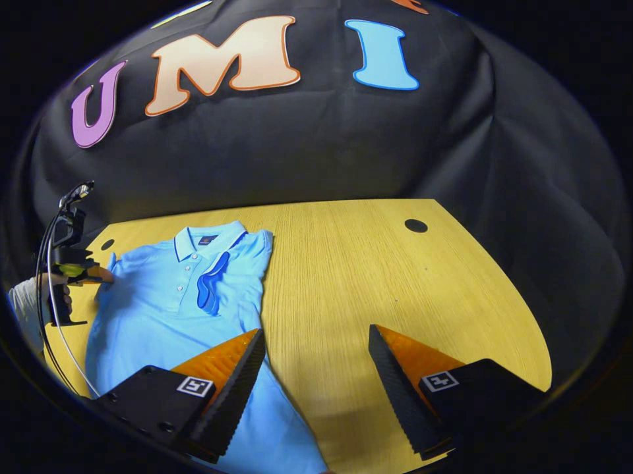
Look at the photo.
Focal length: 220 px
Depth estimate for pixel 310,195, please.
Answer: 522 millimeters
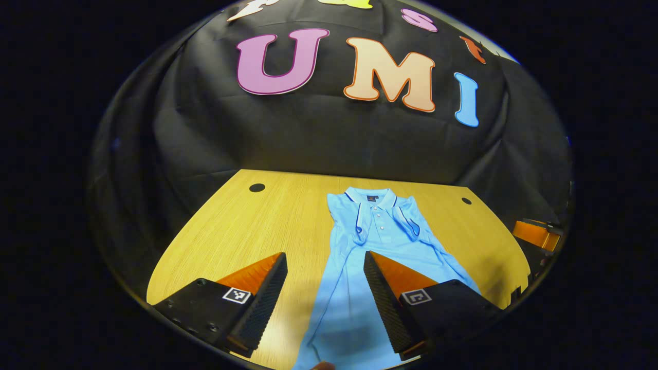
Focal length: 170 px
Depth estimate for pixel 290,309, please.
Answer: 194 millimeters
